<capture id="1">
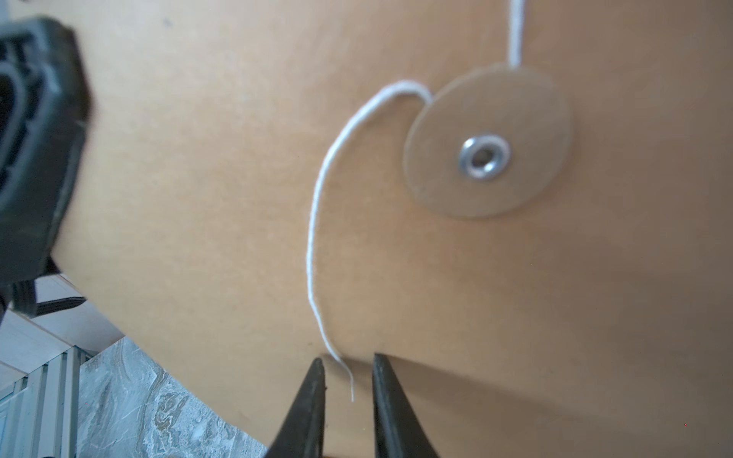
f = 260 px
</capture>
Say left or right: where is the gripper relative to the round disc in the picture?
left
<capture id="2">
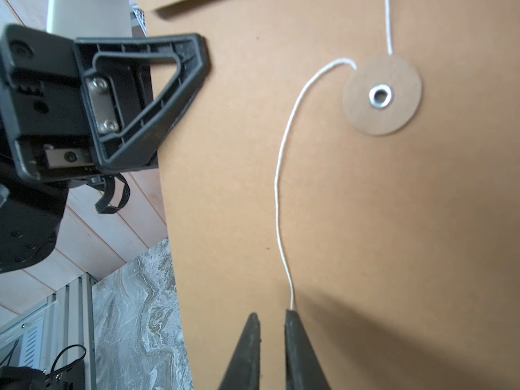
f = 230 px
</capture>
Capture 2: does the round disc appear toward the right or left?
right
